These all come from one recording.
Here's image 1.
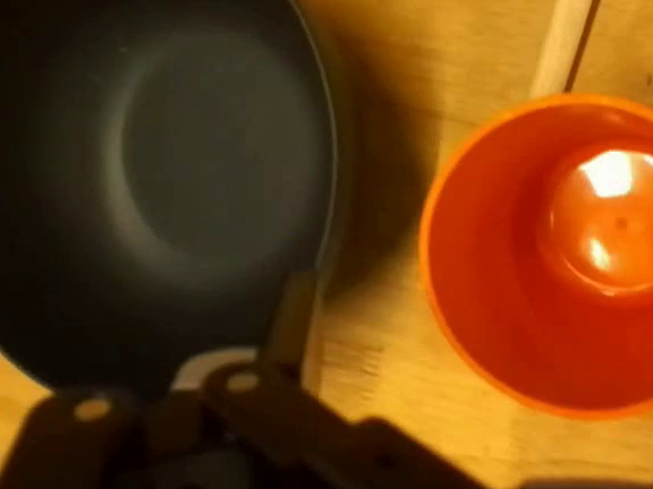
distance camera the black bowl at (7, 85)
32.2cm.
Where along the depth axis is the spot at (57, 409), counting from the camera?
11.0cm.
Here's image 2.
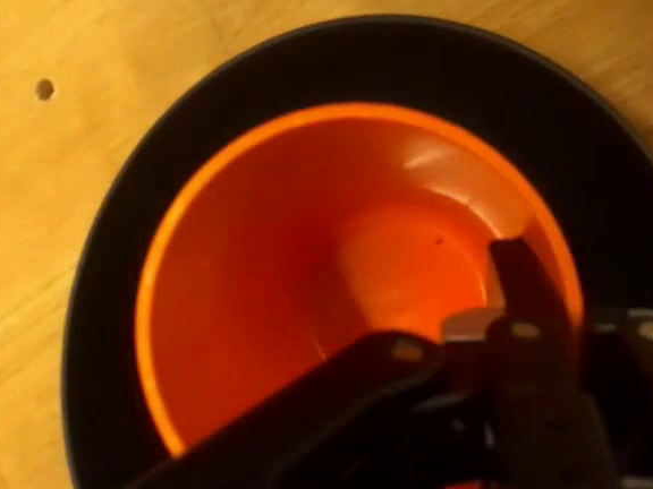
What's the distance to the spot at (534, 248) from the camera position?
16.1cm.
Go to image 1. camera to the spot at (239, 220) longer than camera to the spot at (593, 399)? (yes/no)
Yes.
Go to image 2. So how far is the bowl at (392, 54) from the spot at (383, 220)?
4.1cm.
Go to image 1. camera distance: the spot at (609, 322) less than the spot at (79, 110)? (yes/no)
Yes.
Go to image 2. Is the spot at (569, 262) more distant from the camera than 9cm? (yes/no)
Yes.
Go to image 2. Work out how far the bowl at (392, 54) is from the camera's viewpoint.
20.0cm.
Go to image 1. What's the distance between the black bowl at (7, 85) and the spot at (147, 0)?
6.2cm.
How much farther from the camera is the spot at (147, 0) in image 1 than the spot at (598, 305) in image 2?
18.1cm.
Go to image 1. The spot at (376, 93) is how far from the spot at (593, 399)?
14.0cm.
